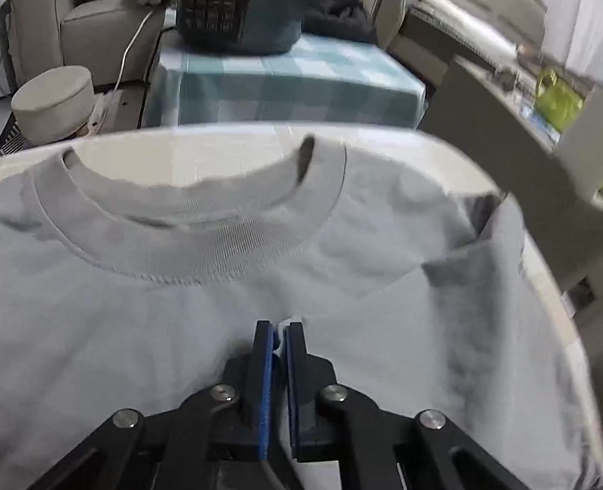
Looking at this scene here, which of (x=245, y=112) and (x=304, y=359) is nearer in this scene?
(x=304, y=359)

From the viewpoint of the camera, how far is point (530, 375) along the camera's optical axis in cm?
16.7

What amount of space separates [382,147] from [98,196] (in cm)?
24.6

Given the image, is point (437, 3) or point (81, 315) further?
point (437, 3)

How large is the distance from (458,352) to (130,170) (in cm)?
23.9

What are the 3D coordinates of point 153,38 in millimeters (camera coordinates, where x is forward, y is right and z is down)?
(897, -543, -788)

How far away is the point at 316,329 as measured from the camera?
15.2 cm

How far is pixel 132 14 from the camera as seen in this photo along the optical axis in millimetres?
799

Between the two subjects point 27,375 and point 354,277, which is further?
point 354,277

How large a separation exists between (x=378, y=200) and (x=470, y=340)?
110 millimetres

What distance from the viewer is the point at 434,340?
164mm

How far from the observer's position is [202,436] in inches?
2.29

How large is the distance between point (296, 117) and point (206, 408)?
2.213ft

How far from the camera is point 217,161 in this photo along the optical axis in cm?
21.3

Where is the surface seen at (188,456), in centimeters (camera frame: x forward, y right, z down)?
(5.1, -2.3, 4.4)

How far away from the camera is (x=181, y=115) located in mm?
564

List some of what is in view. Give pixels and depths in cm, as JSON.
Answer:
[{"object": "round pale stool", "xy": [53, 101], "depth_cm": 63.5}, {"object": "checked blue cloth", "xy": [282, 83], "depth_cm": 58.1}, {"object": "dark cooker", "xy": [239, 6], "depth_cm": 45.6}, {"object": "grey sweatshirt", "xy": [165, 307], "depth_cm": 14.0}, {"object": "grey armchair", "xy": [84, 17], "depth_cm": 71.7}]

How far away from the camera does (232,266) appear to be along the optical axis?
0.528ft
